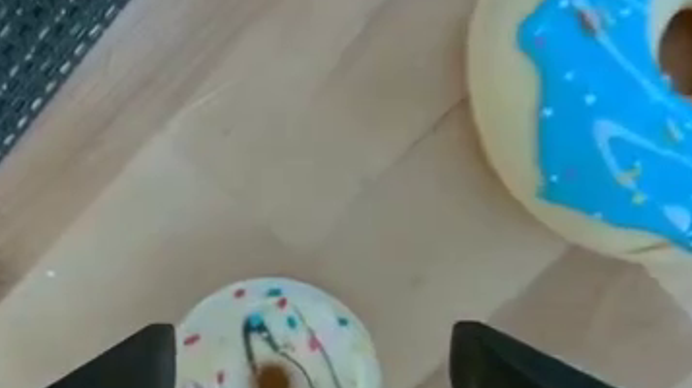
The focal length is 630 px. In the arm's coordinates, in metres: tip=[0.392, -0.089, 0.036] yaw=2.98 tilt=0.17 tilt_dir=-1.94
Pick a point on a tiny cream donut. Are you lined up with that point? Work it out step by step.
Tiny cream donut: at (280, 371)
Going straight down, the gripper lands at: (305, 317)
Error right in the picture ~ -0.005 m
Error up in the picture ~ -0.013 m
Picture right, in the arm's axes = (cos(yaw), sin(yaw)) = (cos(2.98), sin(2.98)) = (-0.987, 0.161)
Picture up, in the arm's axes = (-sin(yaw), cos(yaw)) = (-0.161, -0.987)
Move = error right * picture right + error up * picture up = -0.005 * (-0.987, 0.161) + (-0.013) * (-0.161, -0.987) = (0.007, 0.012) m
New position = tip + move = (0.392, -0.089) + (0.007, 0.012) = (0.399, -0.077) m
Length of the move = sqrt(0.007**2 + 0.012**2) = 0.014 m
Lined up (within 0.02 m)? 0.014 < 0.02, so yes
